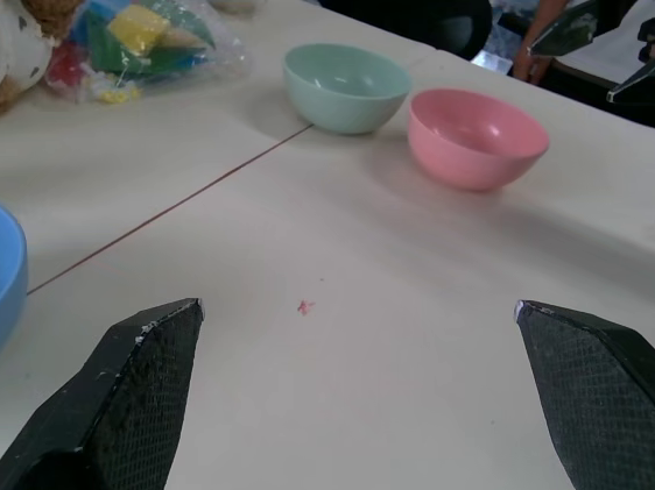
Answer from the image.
From where the picture was taken, the pink bowl is about 44.8 centimetres away.
The pink bowl has a width of 11.1 centimetres.
